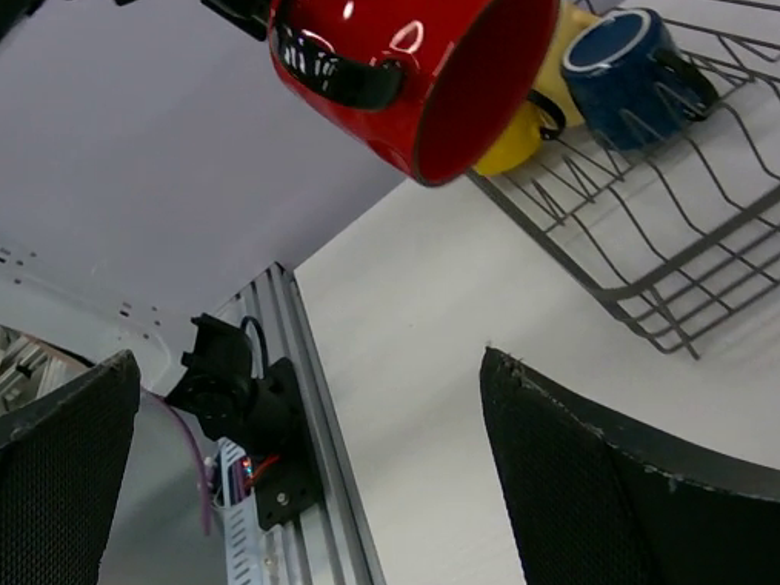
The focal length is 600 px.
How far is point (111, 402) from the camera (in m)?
0.128
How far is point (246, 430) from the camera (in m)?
0.564
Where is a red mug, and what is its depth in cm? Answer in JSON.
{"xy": [422, 65], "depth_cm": 19.1}
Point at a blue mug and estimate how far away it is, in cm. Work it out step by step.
Location: (634, 88)
Opposite edges: (600, 22), (670, 138)
Size in the image = sqrt((670 - 600)**2 + (138 - 22)**2) = 135 px
Actual size ~ 11.4 cm
Distance from the camera = focal length * actual size / size in the image = 600 * 11.4 / 135 = 50.7 cm
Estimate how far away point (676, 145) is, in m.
0.510
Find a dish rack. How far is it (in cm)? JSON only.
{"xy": [737, 220], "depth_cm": 31.3}
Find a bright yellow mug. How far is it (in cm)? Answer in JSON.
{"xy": [550, 111], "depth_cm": 57.1}
